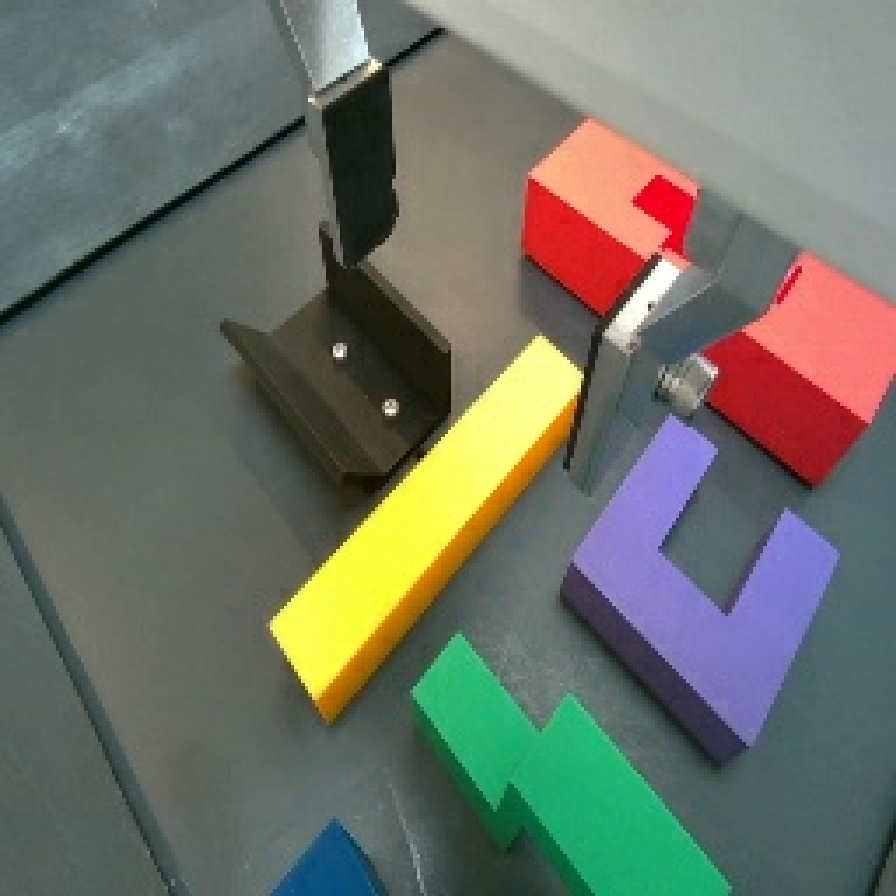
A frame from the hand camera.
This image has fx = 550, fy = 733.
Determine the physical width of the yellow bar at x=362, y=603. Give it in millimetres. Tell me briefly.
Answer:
It measures about 49 mm.
